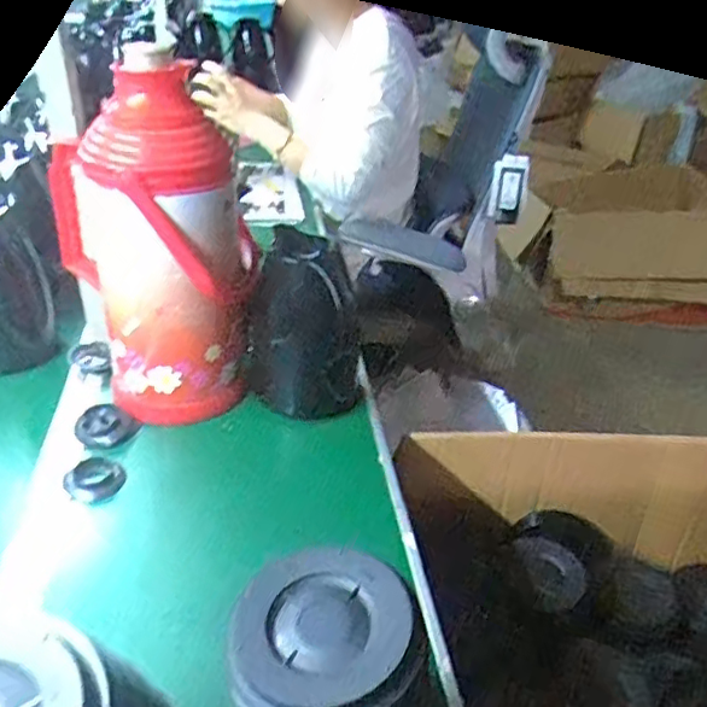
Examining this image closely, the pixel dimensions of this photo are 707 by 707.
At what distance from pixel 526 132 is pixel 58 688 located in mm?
1067

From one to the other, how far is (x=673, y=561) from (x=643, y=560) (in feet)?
0.147

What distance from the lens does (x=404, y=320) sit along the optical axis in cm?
156.1

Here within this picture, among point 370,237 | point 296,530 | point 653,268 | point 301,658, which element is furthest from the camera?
point 653,268

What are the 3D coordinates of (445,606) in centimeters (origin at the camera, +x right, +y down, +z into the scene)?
(12.2, 33.3, 90.8)

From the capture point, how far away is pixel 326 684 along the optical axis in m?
0.392

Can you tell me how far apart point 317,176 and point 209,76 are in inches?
10.73

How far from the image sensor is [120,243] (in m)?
0.706

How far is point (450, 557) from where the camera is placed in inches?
37.31

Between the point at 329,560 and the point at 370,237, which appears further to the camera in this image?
the point at 370,237

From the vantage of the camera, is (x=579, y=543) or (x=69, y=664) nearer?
(x=69, y=664)

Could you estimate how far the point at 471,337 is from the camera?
1.545 meters

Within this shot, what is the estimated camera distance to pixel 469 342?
5.134 ft

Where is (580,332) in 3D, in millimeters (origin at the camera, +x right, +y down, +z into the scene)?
(782, -73, 2368)

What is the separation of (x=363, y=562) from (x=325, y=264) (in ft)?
1.149

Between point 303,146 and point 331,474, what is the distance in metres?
0.844

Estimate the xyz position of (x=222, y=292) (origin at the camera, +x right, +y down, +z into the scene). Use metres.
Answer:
(-0.142, -0.066, 0.748)

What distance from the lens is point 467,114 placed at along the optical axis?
155.6 cm

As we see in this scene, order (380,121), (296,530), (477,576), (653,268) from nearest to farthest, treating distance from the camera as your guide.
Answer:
(296,530), (477,576), (380,121), (653,268)

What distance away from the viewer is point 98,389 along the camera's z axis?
0.848m

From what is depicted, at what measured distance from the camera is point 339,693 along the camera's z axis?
387 mm

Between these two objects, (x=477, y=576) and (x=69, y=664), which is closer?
(x=69, y=664)

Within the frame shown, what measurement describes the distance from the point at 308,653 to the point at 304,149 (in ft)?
3.814
